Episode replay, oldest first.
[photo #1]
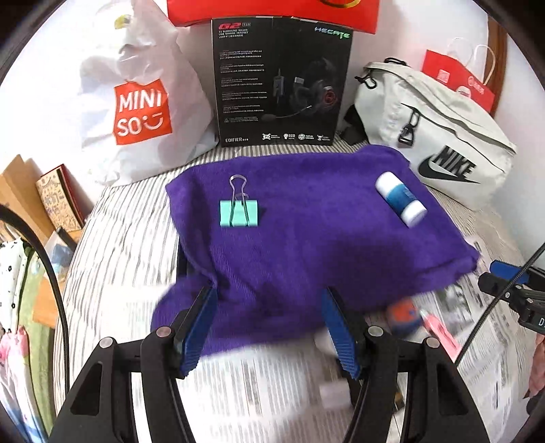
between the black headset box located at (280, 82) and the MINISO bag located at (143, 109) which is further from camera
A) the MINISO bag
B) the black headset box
B
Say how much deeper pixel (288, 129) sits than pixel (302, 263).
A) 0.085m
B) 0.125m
B
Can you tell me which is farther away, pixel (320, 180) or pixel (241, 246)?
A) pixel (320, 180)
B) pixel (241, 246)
A
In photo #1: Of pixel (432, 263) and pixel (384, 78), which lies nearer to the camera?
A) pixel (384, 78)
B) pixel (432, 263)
B
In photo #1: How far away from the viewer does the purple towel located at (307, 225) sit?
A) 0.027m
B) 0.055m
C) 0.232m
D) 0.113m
C
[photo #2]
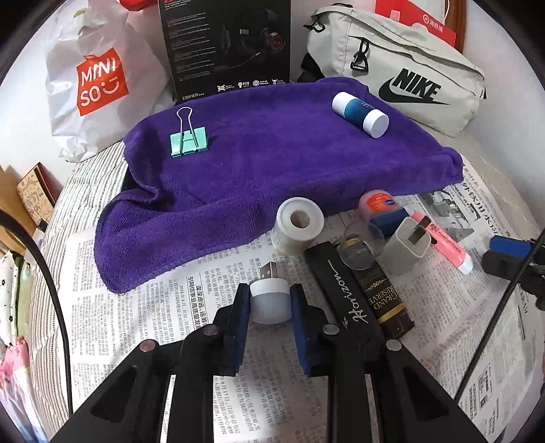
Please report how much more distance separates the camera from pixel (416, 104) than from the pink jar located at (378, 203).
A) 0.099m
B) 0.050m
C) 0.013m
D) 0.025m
A
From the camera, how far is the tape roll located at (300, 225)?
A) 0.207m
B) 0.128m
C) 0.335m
B
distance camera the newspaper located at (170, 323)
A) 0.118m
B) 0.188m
A
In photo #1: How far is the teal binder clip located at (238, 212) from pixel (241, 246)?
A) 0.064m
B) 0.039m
B
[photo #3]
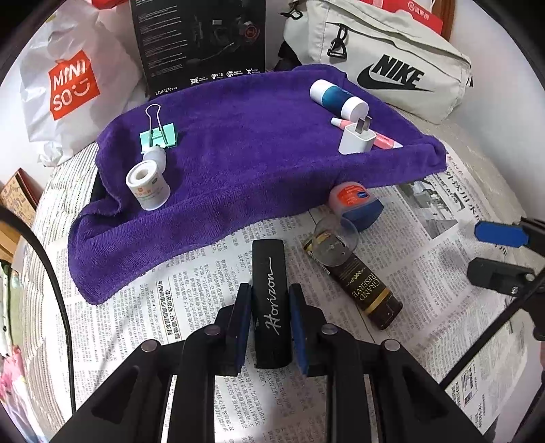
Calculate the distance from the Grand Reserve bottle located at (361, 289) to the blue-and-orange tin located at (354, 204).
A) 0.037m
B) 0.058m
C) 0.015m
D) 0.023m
B
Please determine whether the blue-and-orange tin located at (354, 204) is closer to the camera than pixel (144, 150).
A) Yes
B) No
A
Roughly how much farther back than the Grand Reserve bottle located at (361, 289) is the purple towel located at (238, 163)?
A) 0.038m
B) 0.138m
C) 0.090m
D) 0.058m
D
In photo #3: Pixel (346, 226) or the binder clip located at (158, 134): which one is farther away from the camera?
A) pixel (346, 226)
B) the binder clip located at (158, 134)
B
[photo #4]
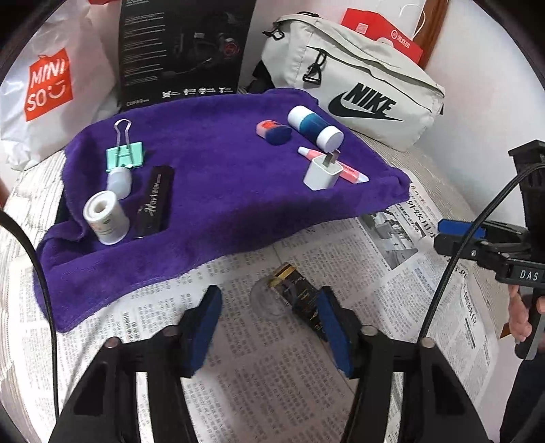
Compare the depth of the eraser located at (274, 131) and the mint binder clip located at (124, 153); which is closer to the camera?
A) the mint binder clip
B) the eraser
A
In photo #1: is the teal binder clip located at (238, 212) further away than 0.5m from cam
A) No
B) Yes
A
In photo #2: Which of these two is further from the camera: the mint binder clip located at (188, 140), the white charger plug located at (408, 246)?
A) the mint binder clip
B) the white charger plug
A
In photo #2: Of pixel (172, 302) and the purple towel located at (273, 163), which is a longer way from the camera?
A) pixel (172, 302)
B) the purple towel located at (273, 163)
B
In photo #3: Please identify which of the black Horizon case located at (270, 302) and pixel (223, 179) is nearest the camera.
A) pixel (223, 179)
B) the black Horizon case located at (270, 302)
B
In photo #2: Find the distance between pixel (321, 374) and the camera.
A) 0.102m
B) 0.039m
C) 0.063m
C
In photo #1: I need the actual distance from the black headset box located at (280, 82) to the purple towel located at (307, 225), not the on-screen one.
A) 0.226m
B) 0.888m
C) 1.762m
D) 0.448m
A
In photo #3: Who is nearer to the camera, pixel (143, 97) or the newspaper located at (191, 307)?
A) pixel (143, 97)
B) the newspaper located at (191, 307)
B
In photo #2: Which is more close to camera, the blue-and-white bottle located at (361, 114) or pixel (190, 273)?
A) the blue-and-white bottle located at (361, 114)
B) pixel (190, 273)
B
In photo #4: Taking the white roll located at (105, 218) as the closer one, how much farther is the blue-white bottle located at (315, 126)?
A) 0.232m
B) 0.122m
B
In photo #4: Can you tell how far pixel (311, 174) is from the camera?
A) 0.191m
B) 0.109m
A
